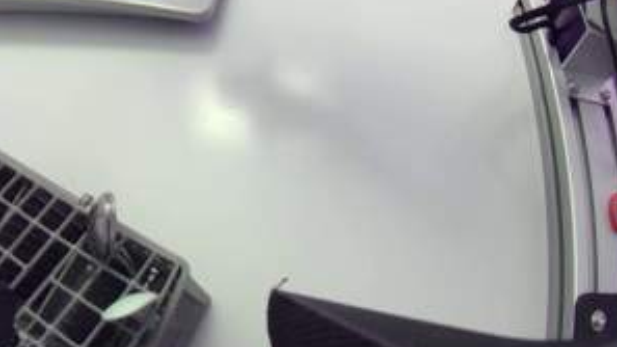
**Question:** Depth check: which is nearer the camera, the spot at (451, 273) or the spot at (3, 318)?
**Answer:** spot at (3, 318)

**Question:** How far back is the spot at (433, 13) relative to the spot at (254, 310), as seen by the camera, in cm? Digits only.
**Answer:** 10.6

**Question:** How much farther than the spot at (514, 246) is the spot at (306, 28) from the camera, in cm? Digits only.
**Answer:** 5.9

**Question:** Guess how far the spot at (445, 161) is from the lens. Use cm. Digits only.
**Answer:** 36.7

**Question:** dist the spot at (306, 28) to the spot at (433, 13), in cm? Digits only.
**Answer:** 12.6

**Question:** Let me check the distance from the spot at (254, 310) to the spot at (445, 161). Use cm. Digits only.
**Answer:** 18.6

